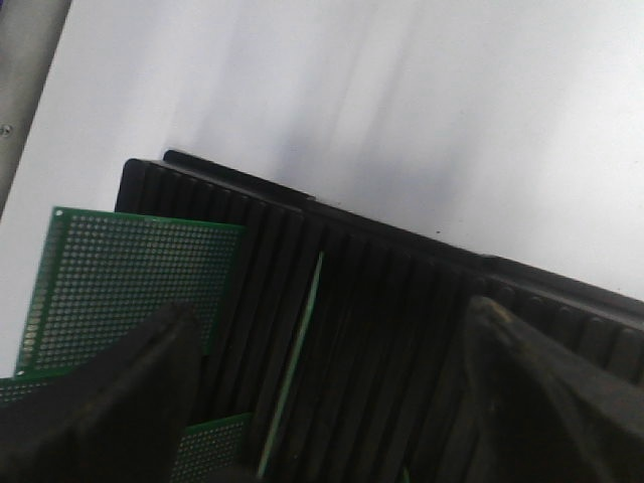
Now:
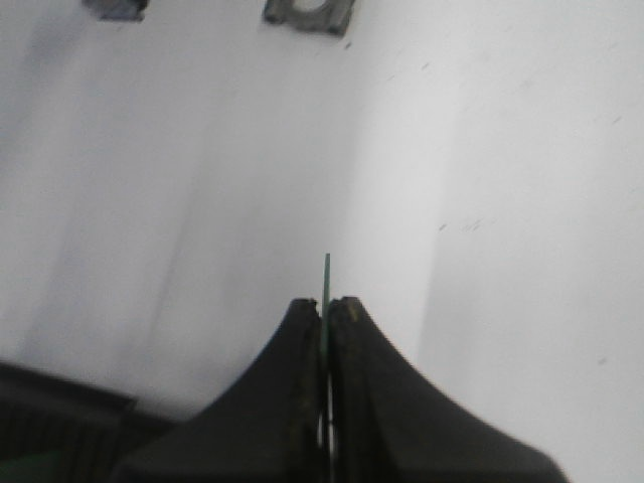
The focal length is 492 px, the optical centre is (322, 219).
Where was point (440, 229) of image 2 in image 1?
out of view
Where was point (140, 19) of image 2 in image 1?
out of view
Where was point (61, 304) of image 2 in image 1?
[238, 102]
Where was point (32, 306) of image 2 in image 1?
[209, 103]
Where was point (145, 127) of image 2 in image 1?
out of view
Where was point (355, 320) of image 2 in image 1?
on the gripper
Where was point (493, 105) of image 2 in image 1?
out of view
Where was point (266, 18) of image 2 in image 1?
out of view
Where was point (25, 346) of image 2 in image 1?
[202, 143]
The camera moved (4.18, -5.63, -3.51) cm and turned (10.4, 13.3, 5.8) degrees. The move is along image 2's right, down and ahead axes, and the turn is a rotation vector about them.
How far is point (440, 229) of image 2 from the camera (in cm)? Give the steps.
Same point in image 1: out of view, so can't triangulate
Estimated depth ≈ 26.0 cm
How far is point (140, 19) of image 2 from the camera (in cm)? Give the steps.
Same point in image 1: out of view, so can't triangulate
Estimated depth ≈ 32.6 cm
